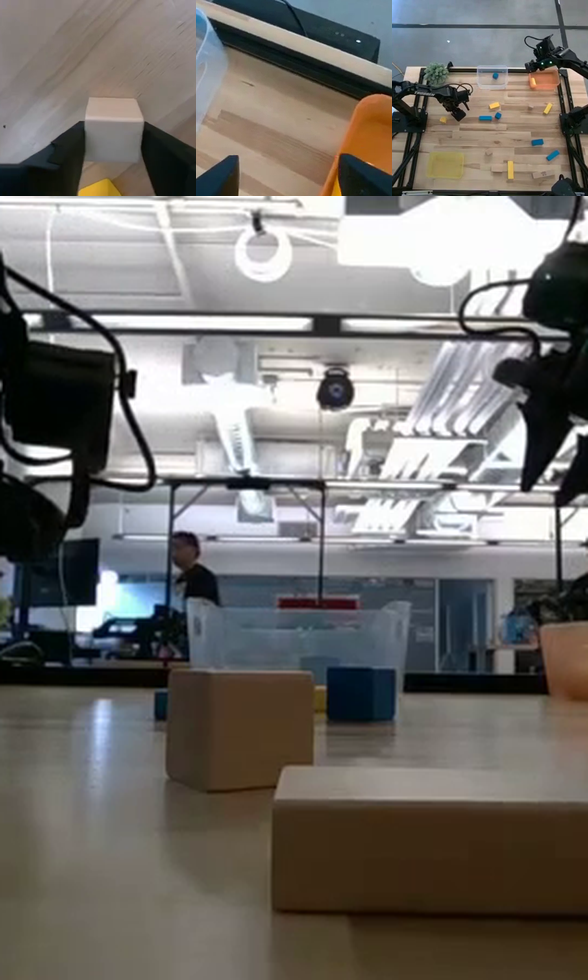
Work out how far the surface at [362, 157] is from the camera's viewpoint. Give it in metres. Maybe 0.284 m.
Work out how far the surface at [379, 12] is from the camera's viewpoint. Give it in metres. Maybe 1.260 m.
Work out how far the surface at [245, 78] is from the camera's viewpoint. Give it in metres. Maybe 0.319 m.
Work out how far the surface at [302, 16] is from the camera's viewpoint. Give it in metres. Maybe 0.729 m.
